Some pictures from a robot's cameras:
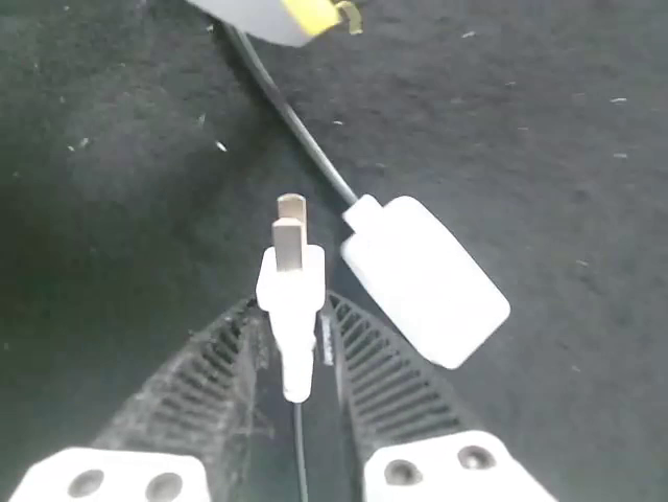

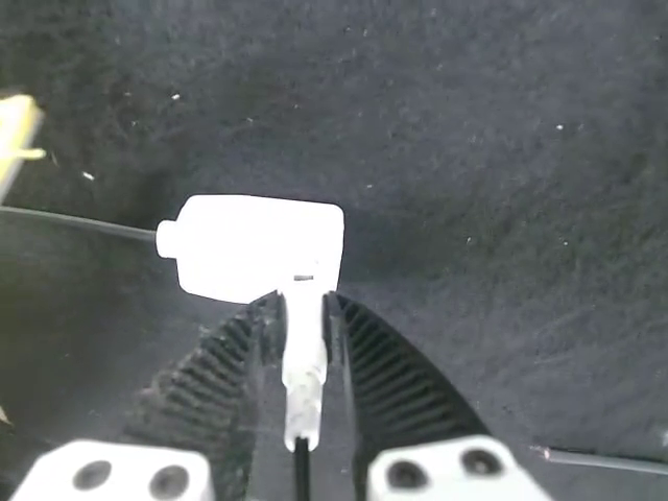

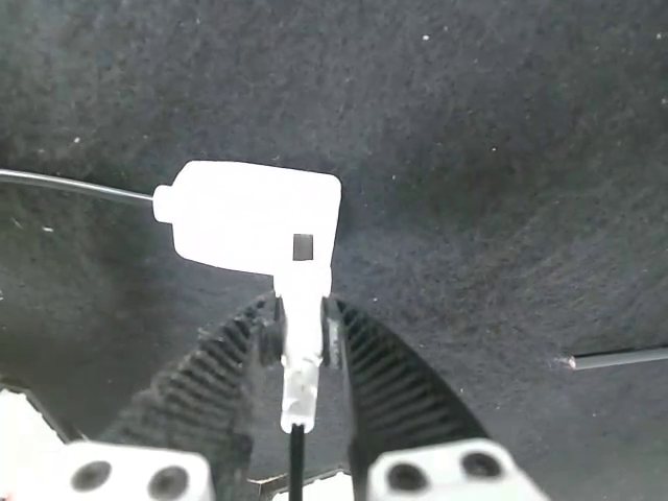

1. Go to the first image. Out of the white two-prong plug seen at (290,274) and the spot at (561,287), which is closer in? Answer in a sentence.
The closer one is the white two-prong plug seen at (290,274).
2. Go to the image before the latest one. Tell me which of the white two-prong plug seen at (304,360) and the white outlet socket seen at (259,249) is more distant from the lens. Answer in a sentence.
The white outlet socket is deeper.
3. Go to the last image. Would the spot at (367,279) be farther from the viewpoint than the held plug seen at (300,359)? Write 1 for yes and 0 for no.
1
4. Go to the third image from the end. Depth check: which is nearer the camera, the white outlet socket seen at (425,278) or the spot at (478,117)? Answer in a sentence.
The white outlet socket seen at (425,278) is in front.
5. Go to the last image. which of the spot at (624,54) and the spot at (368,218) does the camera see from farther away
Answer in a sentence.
That's the spot at (368,218).
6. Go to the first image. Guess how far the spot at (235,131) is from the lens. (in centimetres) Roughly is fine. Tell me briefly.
About 15cm from the camera.
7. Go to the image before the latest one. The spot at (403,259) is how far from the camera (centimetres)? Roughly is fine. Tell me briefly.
Approximately 15cm.
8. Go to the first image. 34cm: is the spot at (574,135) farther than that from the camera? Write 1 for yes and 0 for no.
0
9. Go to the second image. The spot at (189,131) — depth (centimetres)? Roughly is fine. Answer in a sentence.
I'd estimate 13cm.
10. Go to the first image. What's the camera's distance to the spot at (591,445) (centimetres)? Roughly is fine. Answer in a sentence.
The spot at (591,445) sits about 18cm away.
